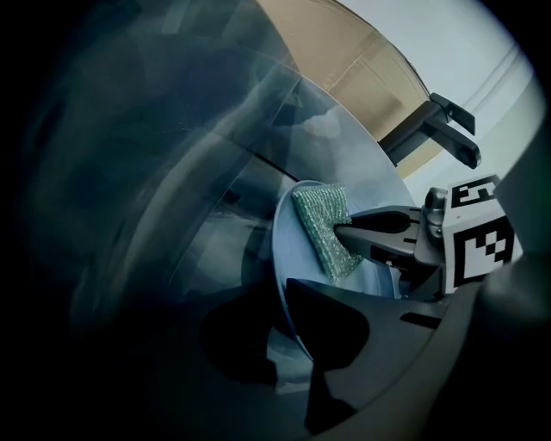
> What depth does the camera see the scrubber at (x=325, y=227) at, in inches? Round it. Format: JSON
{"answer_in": 6}
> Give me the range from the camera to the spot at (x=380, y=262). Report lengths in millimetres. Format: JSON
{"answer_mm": 119}
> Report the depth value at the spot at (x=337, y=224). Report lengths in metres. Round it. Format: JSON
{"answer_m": 0.17}
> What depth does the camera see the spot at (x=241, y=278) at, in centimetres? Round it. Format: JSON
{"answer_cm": 10}
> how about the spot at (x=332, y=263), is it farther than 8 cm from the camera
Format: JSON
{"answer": true}
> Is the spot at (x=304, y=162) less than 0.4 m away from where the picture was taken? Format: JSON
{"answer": true}
